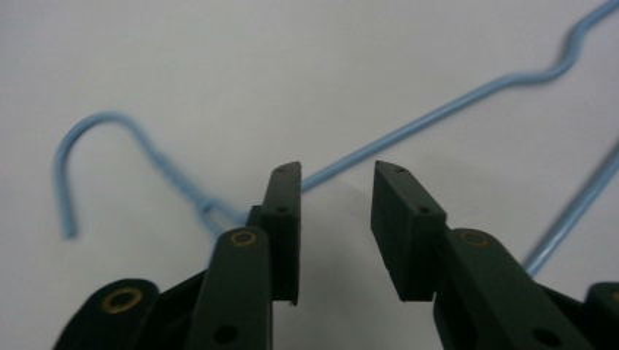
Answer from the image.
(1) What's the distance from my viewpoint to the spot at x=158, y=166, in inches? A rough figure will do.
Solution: 6
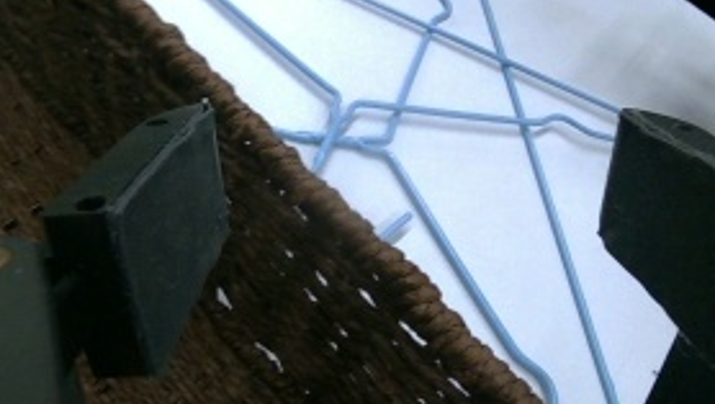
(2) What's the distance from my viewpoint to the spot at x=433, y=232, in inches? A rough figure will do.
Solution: 12
